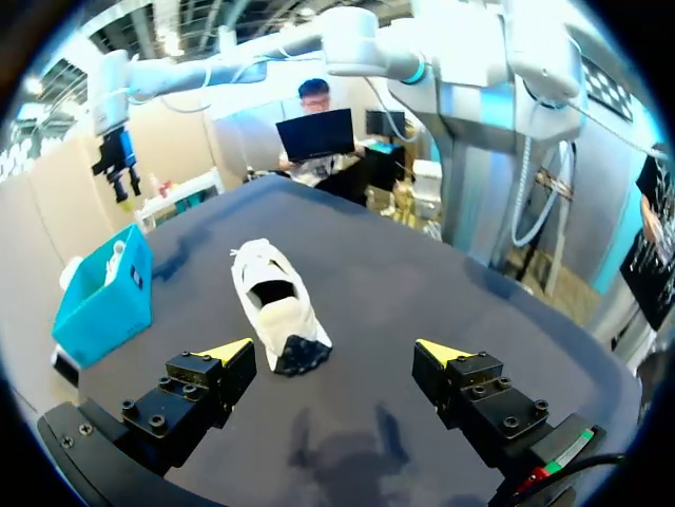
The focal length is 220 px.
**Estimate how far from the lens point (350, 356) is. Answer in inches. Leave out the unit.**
11.6

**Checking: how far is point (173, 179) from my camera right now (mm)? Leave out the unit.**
1672

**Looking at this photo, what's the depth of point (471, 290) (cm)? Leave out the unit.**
35.7

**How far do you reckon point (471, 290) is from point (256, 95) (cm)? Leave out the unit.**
194.3

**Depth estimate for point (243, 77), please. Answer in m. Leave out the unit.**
0.486

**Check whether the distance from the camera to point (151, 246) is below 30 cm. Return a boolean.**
false

